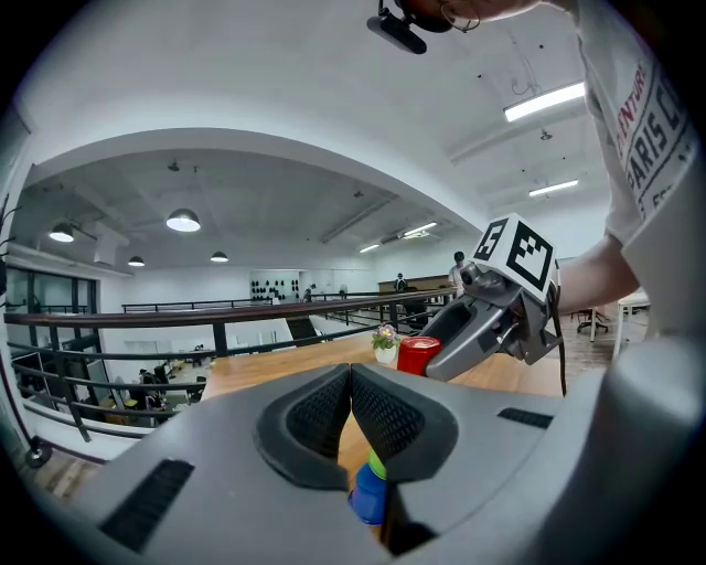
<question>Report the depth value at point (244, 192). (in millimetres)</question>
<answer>About 2923 millimetres.</answer>
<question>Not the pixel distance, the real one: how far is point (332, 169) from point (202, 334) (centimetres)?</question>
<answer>About 578.1 centimetres.</answer>
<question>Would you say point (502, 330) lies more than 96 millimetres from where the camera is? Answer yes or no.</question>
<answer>Yes.</answer>
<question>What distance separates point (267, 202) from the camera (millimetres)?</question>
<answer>About 3463 millimetres.</answer>
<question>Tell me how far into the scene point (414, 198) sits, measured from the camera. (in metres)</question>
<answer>About 1.762 metres.</answer>
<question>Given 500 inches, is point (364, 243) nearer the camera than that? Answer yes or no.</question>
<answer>Yes.</answer>
